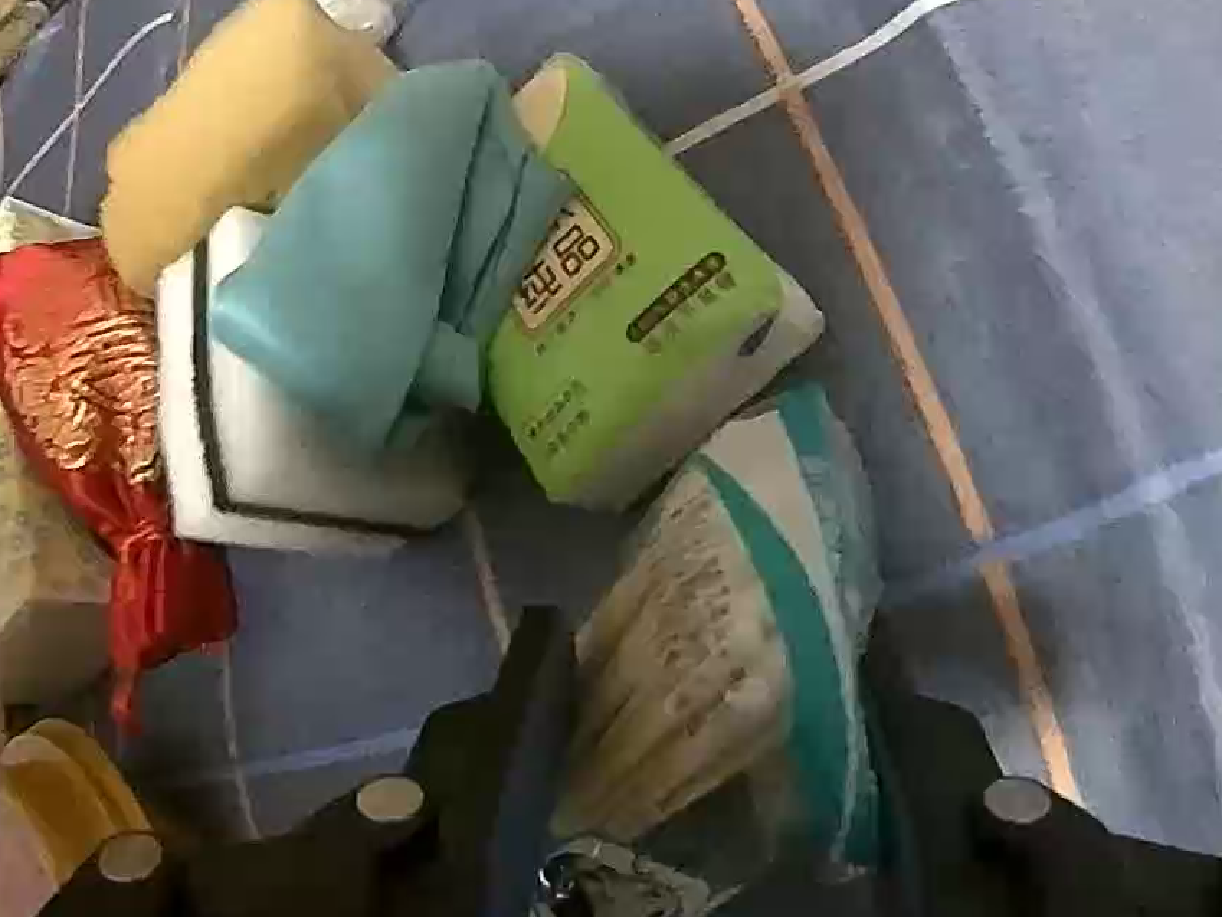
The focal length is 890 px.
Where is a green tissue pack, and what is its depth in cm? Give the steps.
Location: (648, 317)
Endpoints: (488, 385), (697, 185)
Apparent size = sqrt((697 - 488)^2 + (385 - 185)^2) = 289 px
Real size: about 4.6 cm
Distance from the camera = focal length * real size / apparent size = 890 * 4.6 / 289 = 14.2 cm
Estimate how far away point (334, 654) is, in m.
0.18
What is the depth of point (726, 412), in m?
0.14
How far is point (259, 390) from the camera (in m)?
0.13
